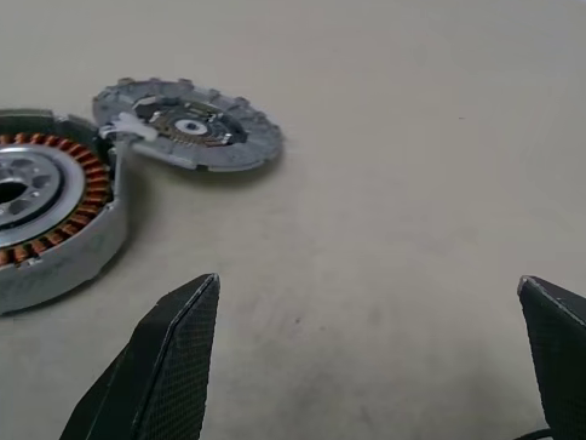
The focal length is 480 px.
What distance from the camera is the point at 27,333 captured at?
16.1 centimetres

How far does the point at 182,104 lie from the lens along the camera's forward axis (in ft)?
0.794

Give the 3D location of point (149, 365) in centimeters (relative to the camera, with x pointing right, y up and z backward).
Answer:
(-2.1, -2.2, -7.2)

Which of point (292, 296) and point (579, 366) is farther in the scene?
point (292, 296)

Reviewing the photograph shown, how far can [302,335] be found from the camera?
0.170 metres

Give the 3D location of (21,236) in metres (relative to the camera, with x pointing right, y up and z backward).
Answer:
(-0.090, -0.006, -0.162)

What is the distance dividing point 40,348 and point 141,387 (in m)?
0.108

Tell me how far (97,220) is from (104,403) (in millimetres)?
112

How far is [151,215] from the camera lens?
206 mm

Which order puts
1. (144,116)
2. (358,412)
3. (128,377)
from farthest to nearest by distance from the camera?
(144,116), (358,412), (128,377)

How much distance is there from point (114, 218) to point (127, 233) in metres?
0.020

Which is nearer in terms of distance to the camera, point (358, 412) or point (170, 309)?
point (170, 309)

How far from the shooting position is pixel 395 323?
176mm

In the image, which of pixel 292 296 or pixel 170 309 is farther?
pixel 292 296

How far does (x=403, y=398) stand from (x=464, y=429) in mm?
21

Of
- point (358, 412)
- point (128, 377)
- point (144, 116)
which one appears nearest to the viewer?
point (128, 377)

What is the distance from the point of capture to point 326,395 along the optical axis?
0.507ft

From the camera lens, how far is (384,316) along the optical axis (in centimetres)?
17.7

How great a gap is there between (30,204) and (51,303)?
0.118ft

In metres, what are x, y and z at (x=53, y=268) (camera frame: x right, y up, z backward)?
(-0.080, -0.016, -0.163)

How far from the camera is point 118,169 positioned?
18.7cm

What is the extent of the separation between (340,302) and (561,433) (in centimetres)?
10.4

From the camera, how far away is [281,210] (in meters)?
0.215
